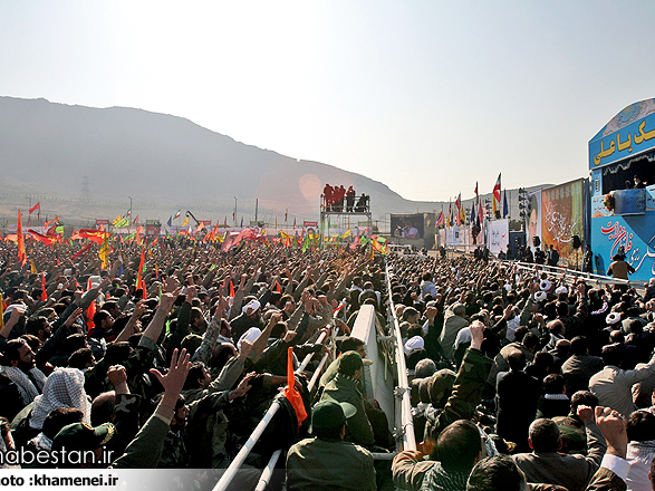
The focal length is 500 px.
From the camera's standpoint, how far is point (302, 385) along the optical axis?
12.3 feet

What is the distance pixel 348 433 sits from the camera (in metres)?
3.35

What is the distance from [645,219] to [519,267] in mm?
4809

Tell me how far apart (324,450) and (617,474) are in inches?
63.8

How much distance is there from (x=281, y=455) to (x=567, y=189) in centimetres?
2417

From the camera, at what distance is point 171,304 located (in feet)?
14.4

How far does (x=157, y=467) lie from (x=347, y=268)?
342 inches

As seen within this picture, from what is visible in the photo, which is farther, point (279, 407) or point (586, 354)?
point (586, 354)

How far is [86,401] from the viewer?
347 centimetres

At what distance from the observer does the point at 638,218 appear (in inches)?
707

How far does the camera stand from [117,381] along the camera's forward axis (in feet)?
11.3

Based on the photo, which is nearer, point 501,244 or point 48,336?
point 48,336

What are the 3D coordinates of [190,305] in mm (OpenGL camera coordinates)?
(-1639, -715, -6017)

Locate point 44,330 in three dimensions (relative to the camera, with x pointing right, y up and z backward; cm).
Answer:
(-327, -99, -586)

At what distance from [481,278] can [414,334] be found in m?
6.22

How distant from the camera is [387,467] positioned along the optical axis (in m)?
3.53

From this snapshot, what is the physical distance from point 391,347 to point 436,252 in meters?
45.8

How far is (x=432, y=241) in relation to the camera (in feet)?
192

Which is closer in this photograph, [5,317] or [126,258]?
[5,317]

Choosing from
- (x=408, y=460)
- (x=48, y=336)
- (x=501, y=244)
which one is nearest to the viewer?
(x=408, y=460)

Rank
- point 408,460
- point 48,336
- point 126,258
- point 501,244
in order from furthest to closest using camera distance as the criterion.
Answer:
point 501,244
point 126,258
point 48,336
point 408,460

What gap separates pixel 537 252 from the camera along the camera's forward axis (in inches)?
928

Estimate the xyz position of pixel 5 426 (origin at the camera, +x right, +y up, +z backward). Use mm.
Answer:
(-1849, -1041, -2916)
